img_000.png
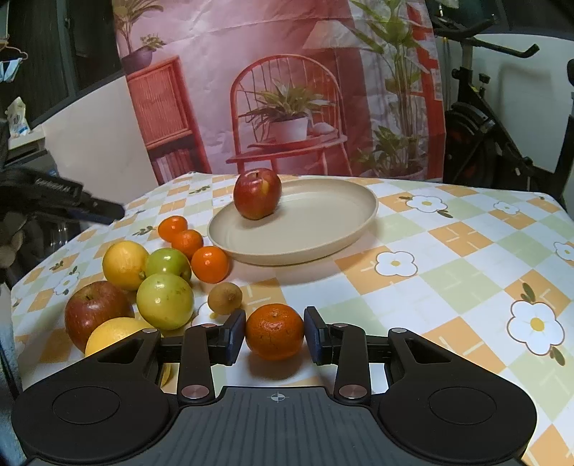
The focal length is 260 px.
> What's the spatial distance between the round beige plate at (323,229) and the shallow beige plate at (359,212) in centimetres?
About 5.2 cm.
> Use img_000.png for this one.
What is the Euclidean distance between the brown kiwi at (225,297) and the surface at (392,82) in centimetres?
107.9 cm or so.
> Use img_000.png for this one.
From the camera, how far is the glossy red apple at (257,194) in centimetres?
The depth is 31.8 cm.
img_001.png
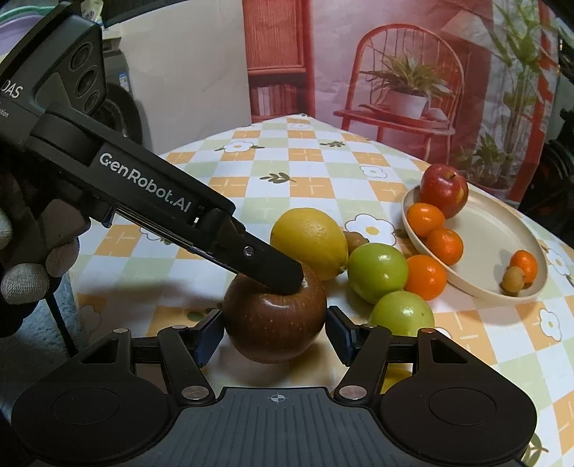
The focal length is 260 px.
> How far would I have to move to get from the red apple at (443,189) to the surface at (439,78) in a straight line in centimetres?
Looks like 74.1 cm.
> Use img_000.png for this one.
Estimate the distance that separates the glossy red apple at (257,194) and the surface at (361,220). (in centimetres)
Somewhere around 12.6 cm.
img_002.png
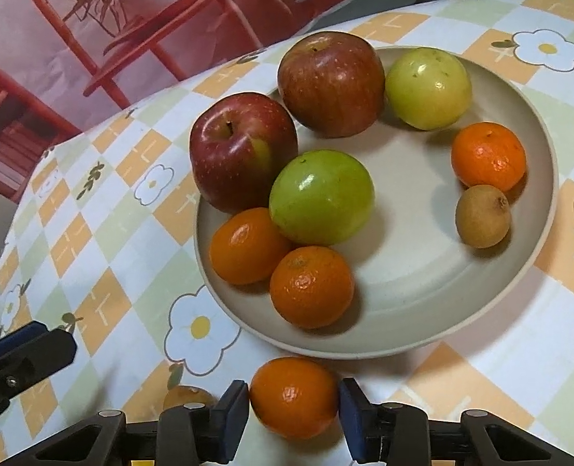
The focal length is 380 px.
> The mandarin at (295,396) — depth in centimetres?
Roughly 12.4 cm from the viewpoint.
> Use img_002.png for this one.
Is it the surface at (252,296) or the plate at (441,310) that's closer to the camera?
The nearer one is the plate at (441,310).
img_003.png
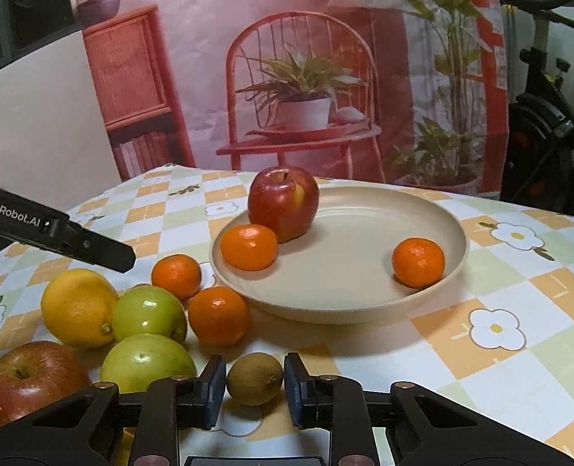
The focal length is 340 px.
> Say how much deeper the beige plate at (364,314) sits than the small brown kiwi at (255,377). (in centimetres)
Approximately 4.9 cm.
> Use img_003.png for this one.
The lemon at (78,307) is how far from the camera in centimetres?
About 18.4 cm from the camera.
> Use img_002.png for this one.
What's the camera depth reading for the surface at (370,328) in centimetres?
The camera is 16.8 cm from the surface at (370,328).
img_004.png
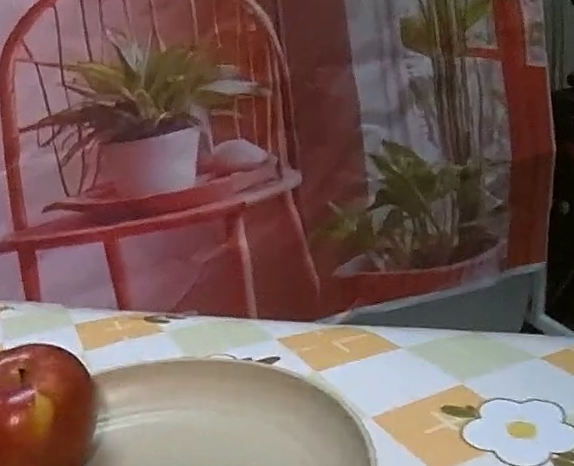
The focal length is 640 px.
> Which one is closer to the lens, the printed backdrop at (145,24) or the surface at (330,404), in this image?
Looks like the surface at (330,404).
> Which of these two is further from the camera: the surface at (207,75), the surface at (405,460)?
The surface at (207,75) is the farther one.
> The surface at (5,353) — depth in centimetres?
Around 26.9 cm.
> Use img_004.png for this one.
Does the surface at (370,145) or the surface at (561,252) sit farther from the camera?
Farther: the surface at (561,252)
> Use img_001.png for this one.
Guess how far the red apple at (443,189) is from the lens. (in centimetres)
Its depth is about 23.9 cm.
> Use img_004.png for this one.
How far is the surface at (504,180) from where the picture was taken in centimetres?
112.6 cm from the camera.
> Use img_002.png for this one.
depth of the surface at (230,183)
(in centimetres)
Estimated at 19.8 cm.
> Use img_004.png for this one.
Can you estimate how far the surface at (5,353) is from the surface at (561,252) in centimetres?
Estimated: 119.6 cm.
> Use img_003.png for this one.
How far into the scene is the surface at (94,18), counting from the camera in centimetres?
Roughly 67.5 cm.
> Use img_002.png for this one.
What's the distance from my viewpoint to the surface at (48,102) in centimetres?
63.9 cm.
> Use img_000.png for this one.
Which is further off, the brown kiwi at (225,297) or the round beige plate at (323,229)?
The round beige plate is further away.
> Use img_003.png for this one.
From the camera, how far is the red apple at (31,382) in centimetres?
The red apple at (31,382) sits about 11.5 cm away.
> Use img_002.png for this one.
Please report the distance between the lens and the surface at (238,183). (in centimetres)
Roughly 19.6 cm.
